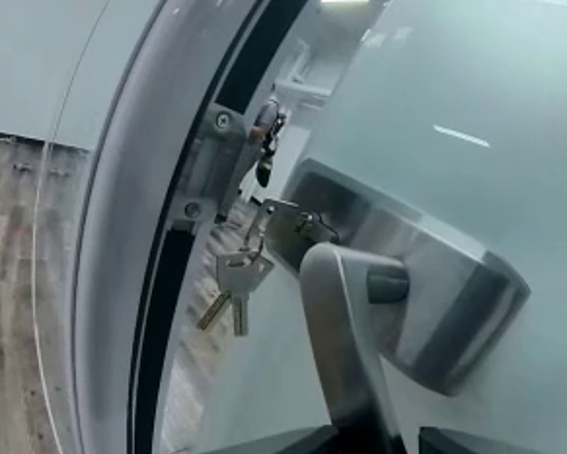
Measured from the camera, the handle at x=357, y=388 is 8.7 centimeters away.
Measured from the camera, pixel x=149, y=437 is 26.1 centimeters away.
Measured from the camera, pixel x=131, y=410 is 23.1 centimeters away.
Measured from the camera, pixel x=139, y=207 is 18.1 centimeters away.
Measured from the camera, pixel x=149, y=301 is 21.8 centimeters away.
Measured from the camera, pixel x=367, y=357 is 8.9 centimeters away.
